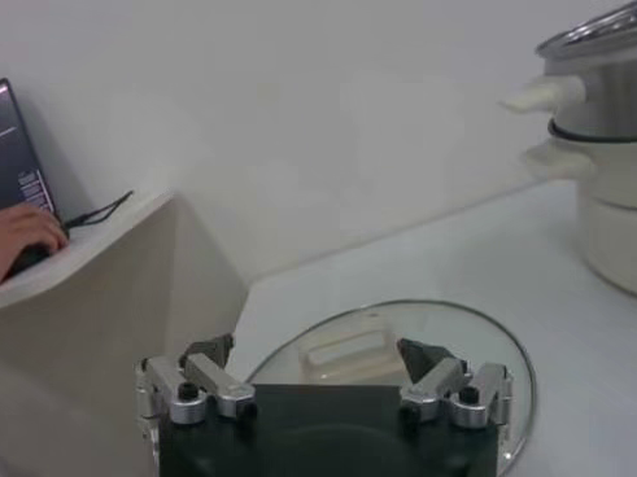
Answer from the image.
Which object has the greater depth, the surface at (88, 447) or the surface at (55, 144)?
the surface at (88, 447)
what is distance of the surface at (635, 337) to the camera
33.5 cm
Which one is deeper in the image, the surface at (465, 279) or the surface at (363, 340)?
the surface at (465, 279)
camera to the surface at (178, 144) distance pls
66.0 cm
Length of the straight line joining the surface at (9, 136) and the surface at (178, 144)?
25.4 cm
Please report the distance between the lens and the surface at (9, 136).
62.7 cm
